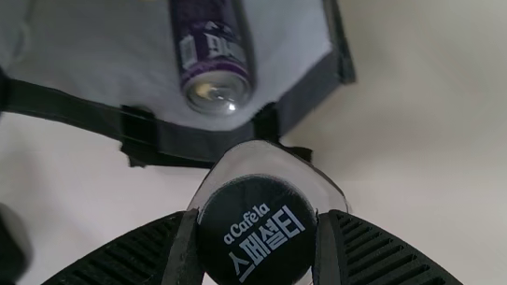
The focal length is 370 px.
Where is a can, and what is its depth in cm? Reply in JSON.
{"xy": [214, 77], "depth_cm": 28.7}
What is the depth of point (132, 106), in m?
0.28
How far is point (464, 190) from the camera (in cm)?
33.3
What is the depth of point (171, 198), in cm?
34.9
